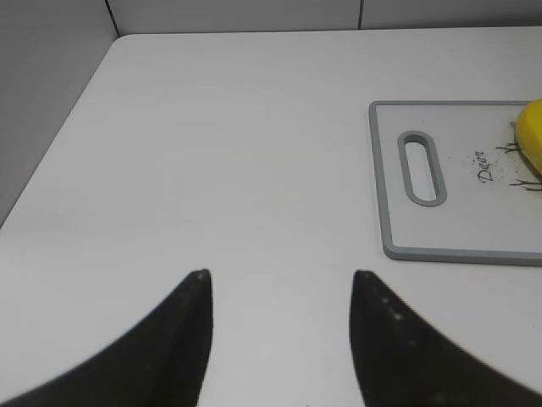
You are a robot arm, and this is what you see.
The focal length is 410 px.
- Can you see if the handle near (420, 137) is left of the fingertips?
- No
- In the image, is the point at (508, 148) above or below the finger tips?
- Above
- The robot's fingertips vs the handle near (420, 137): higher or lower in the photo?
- Lower
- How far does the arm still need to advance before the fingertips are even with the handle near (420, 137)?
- 373 millimeters
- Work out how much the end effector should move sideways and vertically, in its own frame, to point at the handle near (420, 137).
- 165 millimeters to the right, 39 millimeters down
